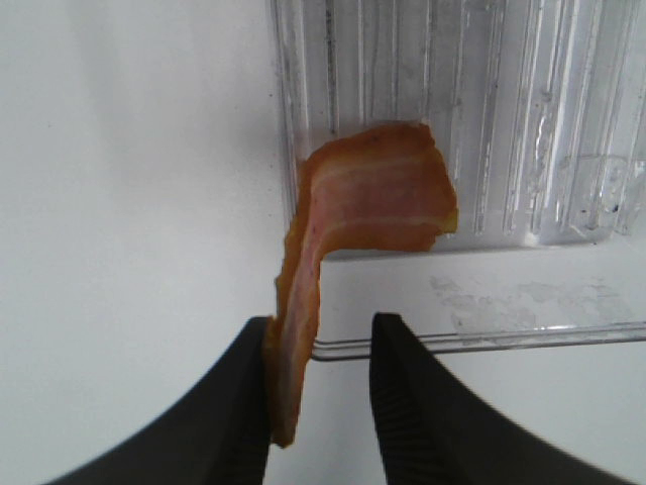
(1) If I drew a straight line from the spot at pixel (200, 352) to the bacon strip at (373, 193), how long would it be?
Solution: Going straight from the spot at pixel (200, 352) to the bacon strip at (373, 193) covers 100 millimetres.
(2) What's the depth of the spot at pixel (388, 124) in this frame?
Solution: The spot at pixel (388, 124) lies at roughly 175 millimetres from the camera.
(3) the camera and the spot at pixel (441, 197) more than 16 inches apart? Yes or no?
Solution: no
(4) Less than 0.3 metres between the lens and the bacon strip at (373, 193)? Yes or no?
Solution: yes
